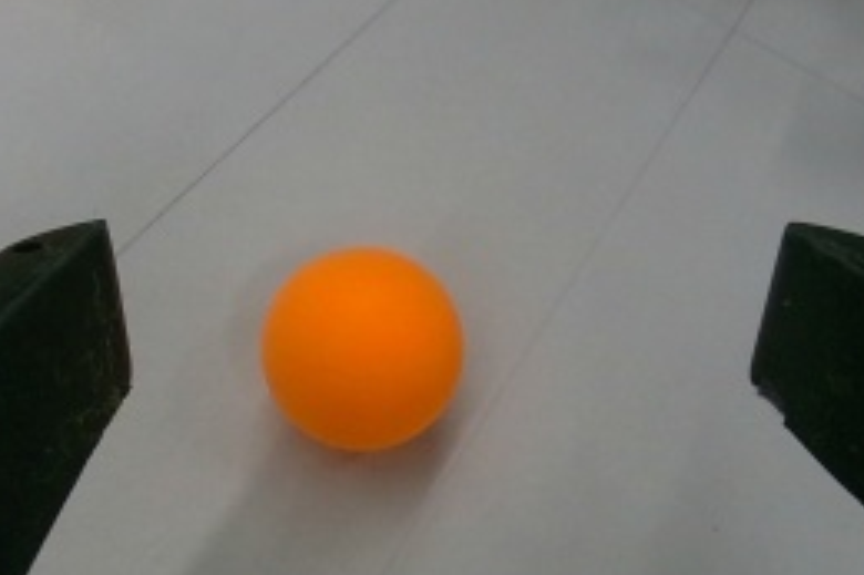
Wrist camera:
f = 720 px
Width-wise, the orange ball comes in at 37 millimetres.
